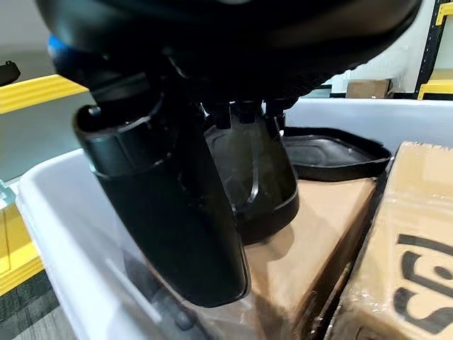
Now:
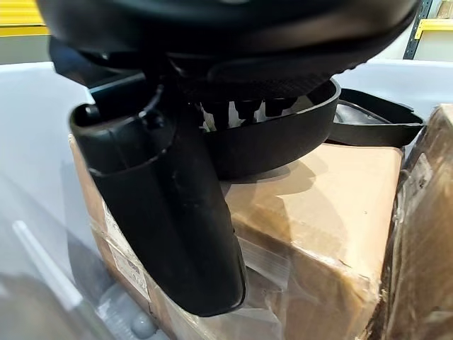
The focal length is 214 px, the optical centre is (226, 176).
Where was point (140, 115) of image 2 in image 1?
on the gripper
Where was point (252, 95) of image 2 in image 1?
on the gripper
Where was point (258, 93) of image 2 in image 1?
on the gripper
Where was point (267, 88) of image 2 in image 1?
on the gripper
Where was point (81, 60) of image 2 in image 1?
on the gripper
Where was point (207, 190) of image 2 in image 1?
on the gripper
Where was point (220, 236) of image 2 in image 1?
on the gripper
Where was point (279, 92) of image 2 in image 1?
on the gripper
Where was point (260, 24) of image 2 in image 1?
on the gripper
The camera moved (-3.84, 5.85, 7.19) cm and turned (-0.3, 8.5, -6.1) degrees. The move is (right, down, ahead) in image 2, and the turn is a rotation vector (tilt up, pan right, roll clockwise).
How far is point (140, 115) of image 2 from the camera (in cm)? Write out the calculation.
Same point in image 1: it moves with the camera, so can't triangulate
Depth by eye ≈ 4.8 cm
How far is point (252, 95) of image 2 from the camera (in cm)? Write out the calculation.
Same point in image 1: it moves with the camera, so can't triangulate
Depth by eye ≈ 6.5 cm
